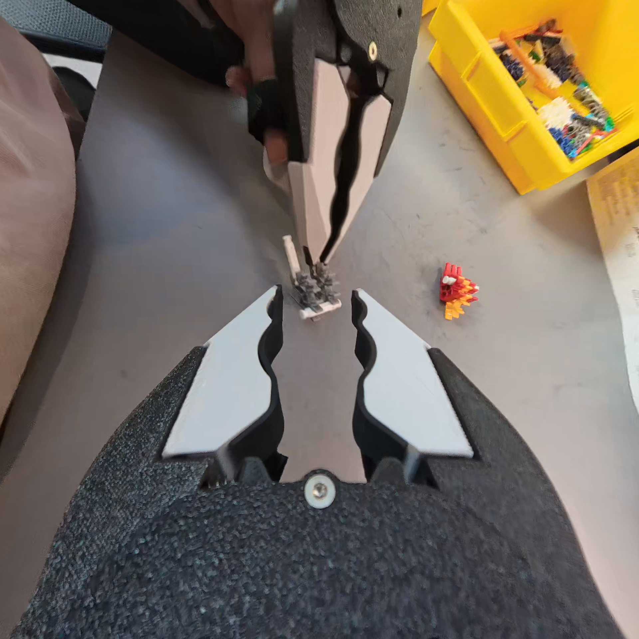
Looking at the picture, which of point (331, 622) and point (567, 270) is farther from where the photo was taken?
point (567, 270)

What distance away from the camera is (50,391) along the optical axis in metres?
0.147

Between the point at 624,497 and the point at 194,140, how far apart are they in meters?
0.486

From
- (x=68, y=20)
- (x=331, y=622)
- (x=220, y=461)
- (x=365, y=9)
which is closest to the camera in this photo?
(x=331, y=622)

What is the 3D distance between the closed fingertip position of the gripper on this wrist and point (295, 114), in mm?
86

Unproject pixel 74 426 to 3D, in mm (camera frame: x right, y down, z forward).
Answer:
(-134, 58, 146)

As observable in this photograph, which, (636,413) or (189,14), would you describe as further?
(636,413)

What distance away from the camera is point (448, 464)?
0.060 m

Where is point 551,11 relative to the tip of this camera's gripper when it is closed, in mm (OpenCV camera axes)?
(315, -403, 211)

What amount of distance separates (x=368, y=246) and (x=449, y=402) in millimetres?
176

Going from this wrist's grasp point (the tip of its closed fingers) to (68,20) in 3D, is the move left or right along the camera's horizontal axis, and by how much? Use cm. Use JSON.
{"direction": "left", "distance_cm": 24.3}

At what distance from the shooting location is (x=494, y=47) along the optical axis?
331mm

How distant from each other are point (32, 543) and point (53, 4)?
17.50 inches

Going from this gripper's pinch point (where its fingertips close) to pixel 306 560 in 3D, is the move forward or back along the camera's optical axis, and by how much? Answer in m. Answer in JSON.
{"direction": "back", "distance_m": 0.109}

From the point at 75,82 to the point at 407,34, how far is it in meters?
0.326

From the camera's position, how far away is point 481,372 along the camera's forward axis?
0.766 ft

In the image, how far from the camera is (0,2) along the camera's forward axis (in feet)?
0.794

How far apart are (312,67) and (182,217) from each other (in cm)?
12.3

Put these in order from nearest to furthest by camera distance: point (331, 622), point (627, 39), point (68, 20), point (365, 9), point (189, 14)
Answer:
1. point (331, 622)
2. point (365, 9)
3. point (189, 14)
4. point (68, 20)
5. point (627, 39)

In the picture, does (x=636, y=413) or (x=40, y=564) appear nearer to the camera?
(x=40, y=564)

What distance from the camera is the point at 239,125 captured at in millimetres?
216

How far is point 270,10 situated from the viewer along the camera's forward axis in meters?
0.126

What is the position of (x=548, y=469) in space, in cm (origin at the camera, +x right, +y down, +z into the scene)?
(19.7, 12.9, 23.1)

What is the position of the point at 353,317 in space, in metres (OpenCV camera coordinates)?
(0.018, -0.001, 0.138)

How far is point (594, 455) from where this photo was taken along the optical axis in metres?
0.250

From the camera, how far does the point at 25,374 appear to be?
0.476 feet

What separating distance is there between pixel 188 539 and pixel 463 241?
29.3 cm
